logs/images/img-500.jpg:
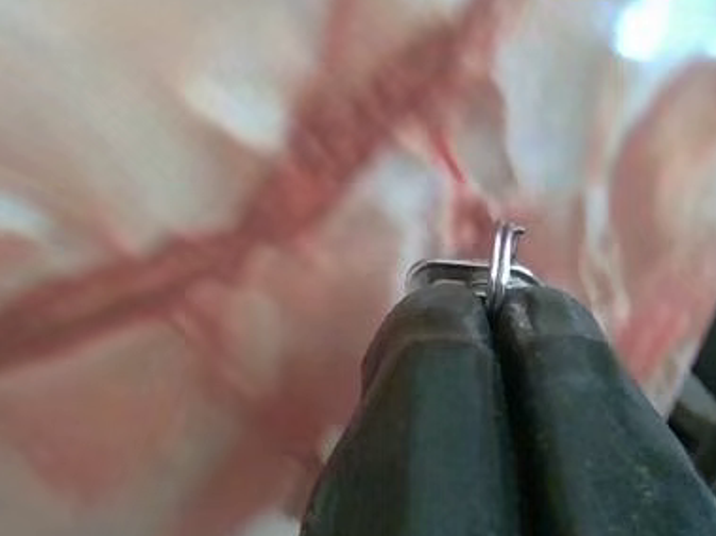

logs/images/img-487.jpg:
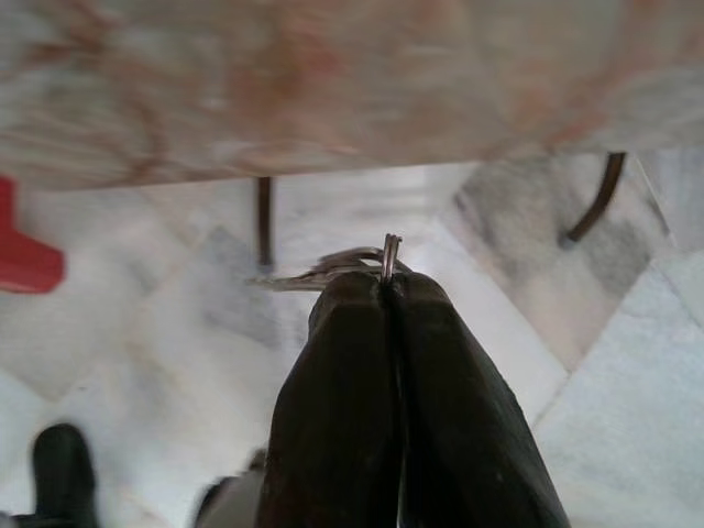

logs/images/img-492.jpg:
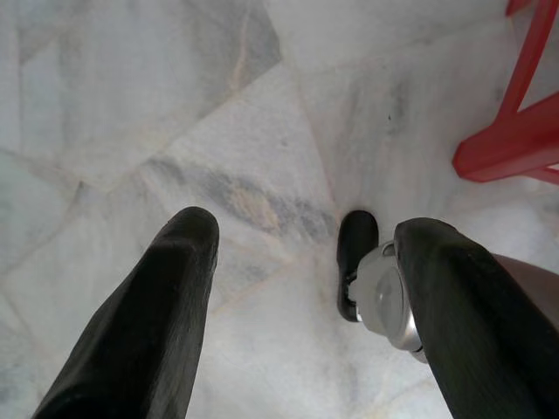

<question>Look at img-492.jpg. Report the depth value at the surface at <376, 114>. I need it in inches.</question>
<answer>25.3 inches</answer>
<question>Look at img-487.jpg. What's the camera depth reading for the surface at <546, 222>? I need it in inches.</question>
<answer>28.3 inches</answer>
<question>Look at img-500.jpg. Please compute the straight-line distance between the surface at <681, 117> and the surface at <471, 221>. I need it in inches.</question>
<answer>2.9 inches</answer>
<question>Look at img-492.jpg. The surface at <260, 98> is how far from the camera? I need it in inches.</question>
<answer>26.3 inches</answer>
